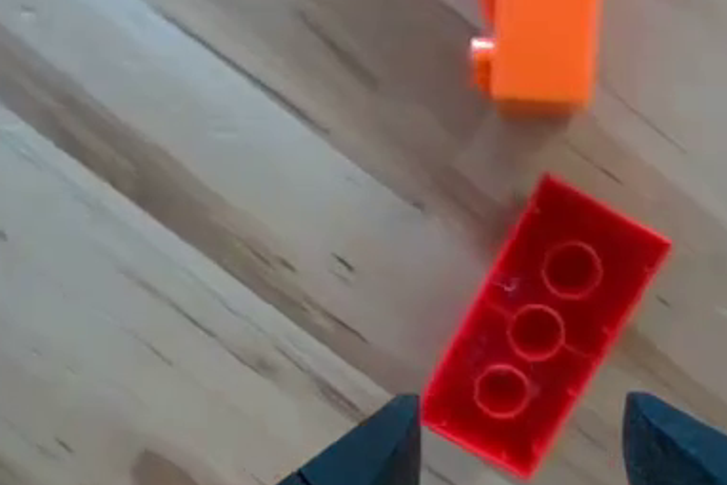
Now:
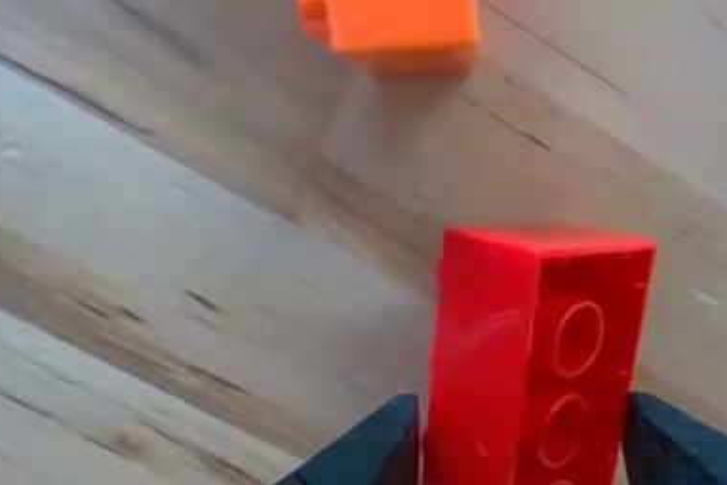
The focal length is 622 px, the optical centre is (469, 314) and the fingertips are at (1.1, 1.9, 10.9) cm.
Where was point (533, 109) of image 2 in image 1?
[613, 153]
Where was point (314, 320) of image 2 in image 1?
[423, 287]
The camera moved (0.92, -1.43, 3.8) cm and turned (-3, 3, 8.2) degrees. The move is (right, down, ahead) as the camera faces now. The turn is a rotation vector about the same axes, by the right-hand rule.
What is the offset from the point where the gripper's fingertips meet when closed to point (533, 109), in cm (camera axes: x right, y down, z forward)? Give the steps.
Match in image 1: (613, 153)
Lens distortion: small
With the camera's turn undone = (613, 153) rotated by (3, -3, -8.2) degrees = (554, 103)
Shift in x = 554 - 533 = 21 px
Pixels from centre = 554 - 469 = 85 px
Depth = (focal length * move right - pixels from centre * move ahead) / shift = (622 * 0.92 - 85 * 3.8) / 21 = (572.24 - 323) / 21 = 249.24 / 21 = 11.9 cm
Right of the camera = (x - centre x) * depth / focal length = (533 - 469) * 11.9 / 622 = 1.2 cm
Down from the camera = (y - centre y) * depth / focal length = (109 - 314) * 11.9 / 622 = -3.9 cm
From the fingertips = (right, down, depth) - fingertips = (1.2, -3.9, 11.9) - (1.1, 1.9, 10.9) = (0.1, -5.8, 1.0) cm
Between the fingers? no
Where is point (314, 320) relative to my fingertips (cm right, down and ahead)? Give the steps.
Match in image 1: (423, 287)
Lens distortion: small
With the camera's turn undone = (423, 287) rotated by (3, -3, -8.2) degrees = (384, 263)
Shift in x = 384 - 314 = 70 px
Pixels from centre = 384 - 469 = -85 px
Depth = (focal length * move right - pixels from centre * move ahead) / shift = (622 * 0.92 - (-85) * 3.8) / 70 = (572.24 - (-323)) / 70 = 895.24 / 70 = 12.8 cm
Right of the camera = (x - centre x) * depth / focal length = (314 - 469) * 12.8 / 622 = -3.2 cm
Down from the camera = (y - centre y) * depth / focal length = (320 - 314) * 12.8 / 622 = 0.1 cm
From the fingertips = (right, down, depth) - fingertips = (-3.2, 0.1, 12.8) - (1.1, 1.9, 10.9) = (-4.3, -1.8, 1.9) cm
Between the fingers? no
